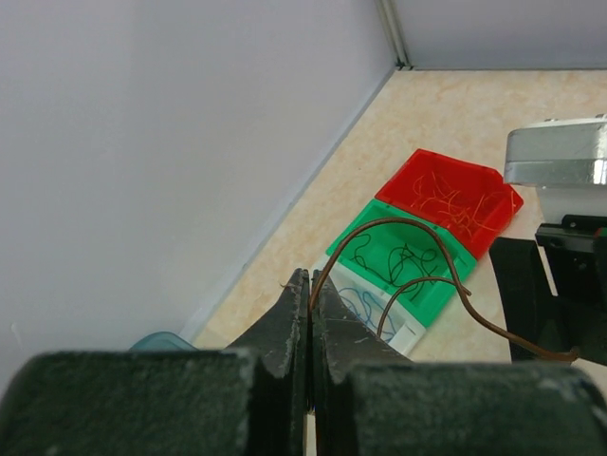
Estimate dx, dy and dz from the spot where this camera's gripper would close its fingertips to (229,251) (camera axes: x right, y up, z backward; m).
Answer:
(-0.146, -0.026, -0.652)

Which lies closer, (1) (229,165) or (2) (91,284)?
(2) (91,284)

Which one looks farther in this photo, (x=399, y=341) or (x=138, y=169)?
(x=138, y=169)

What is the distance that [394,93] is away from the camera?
94.0 centimetres

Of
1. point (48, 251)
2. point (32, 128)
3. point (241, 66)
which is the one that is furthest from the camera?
point (241, 66)

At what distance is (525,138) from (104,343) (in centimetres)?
68.4

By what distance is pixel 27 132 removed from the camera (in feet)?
1.719

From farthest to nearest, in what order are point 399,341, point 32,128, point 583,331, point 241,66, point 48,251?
point 241,66, point 48,251, point 32,128, point 583,331, point 399,341

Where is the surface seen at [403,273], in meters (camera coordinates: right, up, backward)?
(0.156, -0.070, -0.635)

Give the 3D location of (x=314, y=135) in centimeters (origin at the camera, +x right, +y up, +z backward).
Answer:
(2.4, 20.1, -89.1)

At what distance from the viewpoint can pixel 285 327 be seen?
3.52 inches

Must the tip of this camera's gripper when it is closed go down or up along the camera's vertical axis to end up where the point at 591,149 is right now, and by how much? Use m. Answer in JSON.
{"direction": "up", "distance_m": 0.048}

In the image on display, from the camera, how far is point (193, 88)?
2.190ft

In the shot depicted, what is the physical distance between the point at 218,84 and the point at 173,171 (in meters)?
0.169

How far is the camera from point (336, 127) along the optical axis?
93.1cm

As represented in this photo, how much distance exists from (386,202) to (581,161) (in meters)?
0.492

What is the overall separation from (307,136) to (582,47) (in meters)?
0.559

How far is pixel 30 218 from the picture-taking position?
0.547 metres

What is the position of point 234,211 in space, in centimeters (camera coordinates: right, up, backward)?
(-13.1, 3.2, -78.6)

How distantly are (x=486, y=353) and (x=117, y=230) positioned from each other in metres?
0.556

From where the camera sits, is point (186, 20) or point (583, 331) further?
point (186, 20)

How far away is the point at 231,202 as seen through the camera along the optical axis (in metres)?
0.776

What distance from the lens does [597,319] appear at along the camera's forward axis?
7.96 inches

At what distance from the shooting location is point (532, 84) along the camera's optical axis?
2.510 feet

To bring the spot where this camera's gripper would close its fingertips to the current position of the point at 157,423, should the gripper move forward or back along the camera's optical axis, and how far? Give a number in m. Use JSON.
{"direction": "back", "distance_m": 0.112}

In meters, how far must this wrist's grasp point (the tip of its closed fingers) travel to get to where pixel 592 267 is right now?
0.143

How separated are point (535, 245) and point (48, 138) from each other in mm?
580
